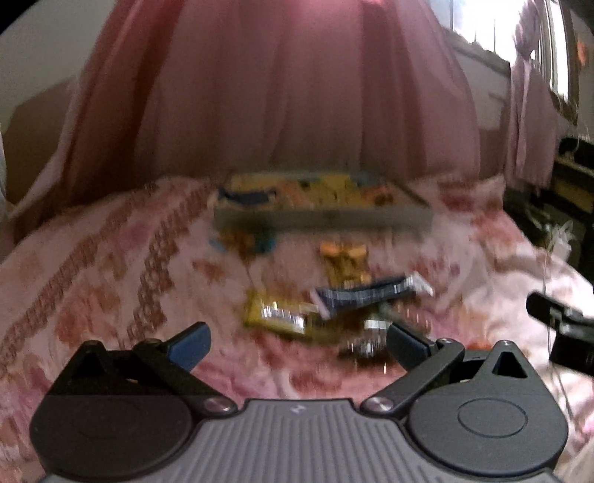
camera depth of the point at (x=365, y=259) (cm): 37.4
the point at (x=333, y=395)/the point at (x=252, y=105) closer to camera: point at (x=333, y=395)
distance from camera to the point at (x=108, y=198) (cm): 50.3
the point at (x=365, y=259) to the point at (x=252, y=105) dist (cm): 49.3
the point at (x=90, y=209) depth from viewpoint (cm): 46.3
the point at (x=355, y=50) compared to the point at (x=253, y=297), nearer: point at (x=253, y=297)
